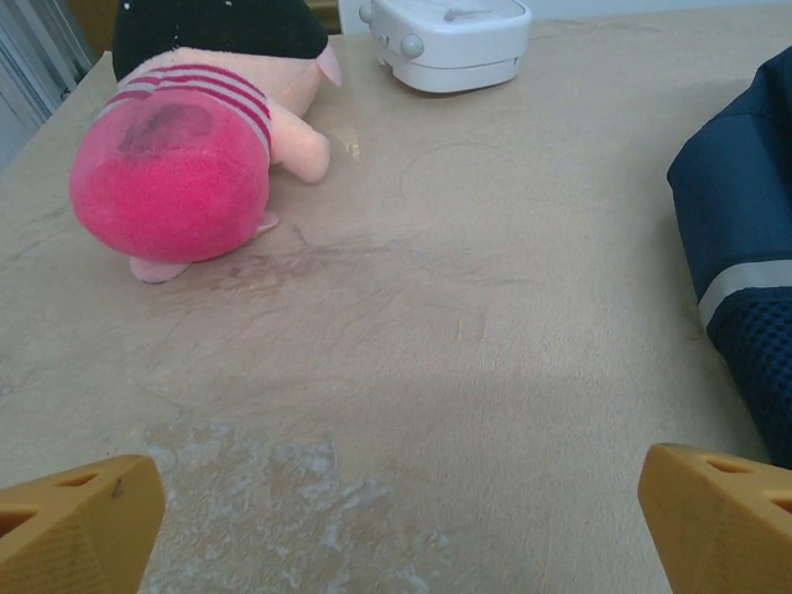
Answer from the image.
Operator: Move the jaws to point at the navy fabric at [730, 176]: how far each way (inches)? Roughly is fine. Say it as you would aloud.
Robot: right five inches, then up one inch
Operator: Tell me whether the jaws would still fall short of the navy fabric at [730, 176] once pushed 10 inches along their axis.
Robot: no
